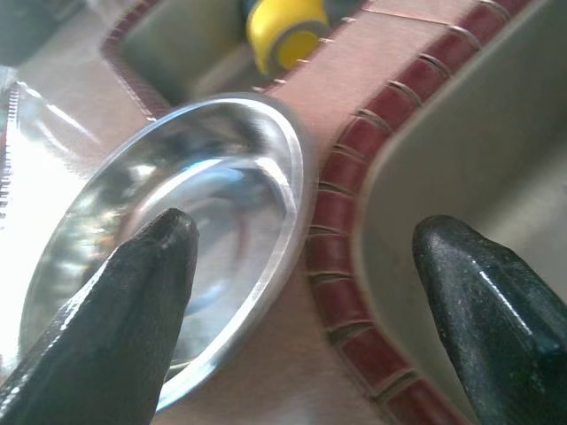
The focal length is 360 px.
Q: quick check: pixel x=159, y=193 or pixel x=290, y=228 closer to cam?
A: pixel x=290, y=228
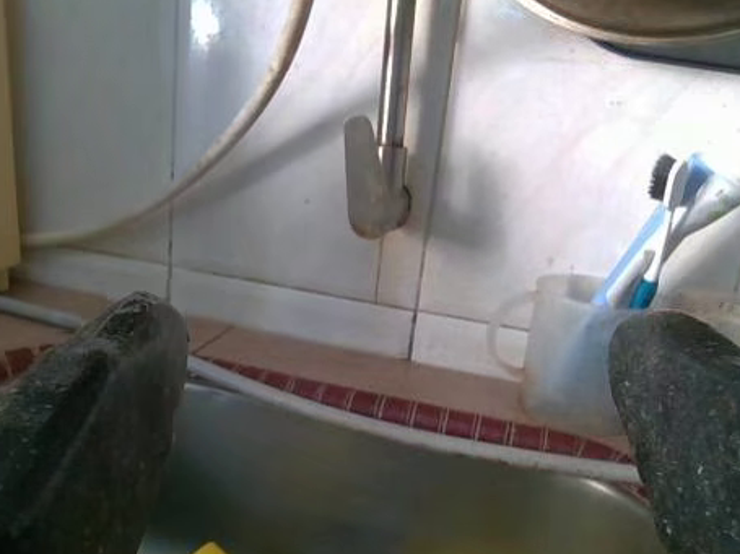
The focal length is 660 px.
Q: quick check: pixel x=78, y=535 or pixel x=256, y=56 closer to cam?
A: pixel x=78, y=535
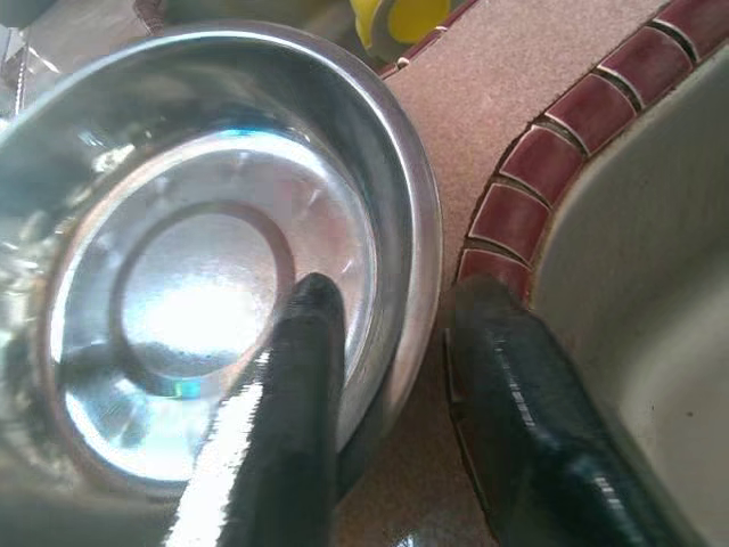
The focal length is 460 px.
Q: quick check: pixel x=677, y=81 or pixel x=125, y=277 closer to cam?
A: pixel x=677, y=81
